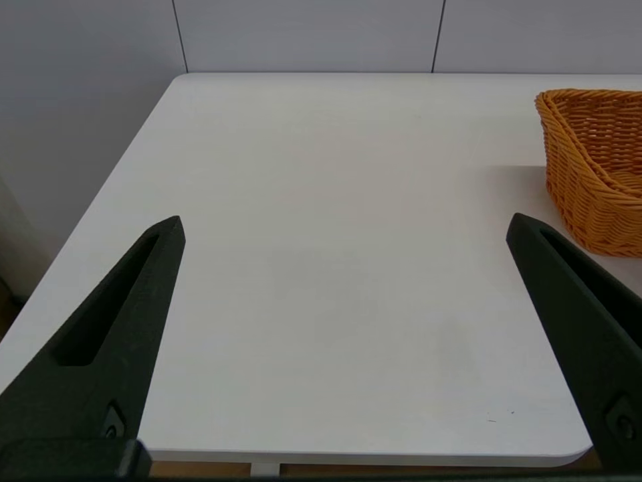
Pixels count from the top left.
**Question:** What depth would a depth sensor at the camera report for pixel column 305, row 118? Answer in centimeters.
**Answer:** About 57.6 cm

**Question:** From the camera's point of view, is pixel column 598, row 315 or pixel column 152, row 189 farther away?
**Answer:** Pixel column 152, row 189

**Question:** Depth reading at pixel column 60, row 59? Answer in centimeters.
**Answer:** About 67.1 cm

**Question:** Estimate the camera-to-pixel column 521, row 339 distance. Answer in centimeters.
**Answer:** About 32.9 cm

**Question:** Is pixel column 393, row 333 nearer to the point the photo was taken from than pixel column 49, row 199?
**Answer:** Yep

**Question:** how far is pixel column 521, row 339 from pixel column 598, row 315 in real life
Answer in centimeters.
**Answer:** About 27.1 cm

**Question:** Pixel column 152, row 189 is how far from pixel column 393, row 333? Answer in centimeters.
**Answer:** About 29.5 cm

